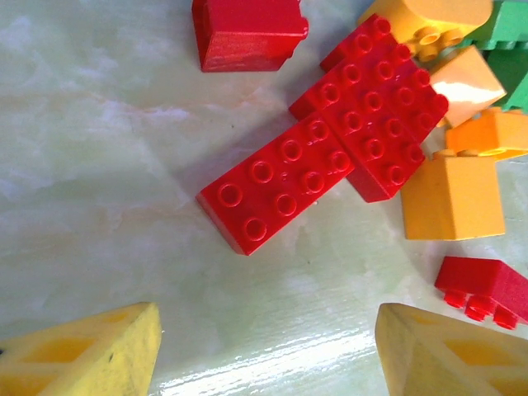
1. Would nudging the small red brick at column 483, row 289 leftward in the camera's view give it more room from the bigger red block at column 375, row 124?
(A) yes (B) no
B
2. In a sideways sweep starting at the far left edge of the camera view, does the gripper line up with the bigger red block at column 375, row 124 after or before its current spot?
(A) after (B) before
A
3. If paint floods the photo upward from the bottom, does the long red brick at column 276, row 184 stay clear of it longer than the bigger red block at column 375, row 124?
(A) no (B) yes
A
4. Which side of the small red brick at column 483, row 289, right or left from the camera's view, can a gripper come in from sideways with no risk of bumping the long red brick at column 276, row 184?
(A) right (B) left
A
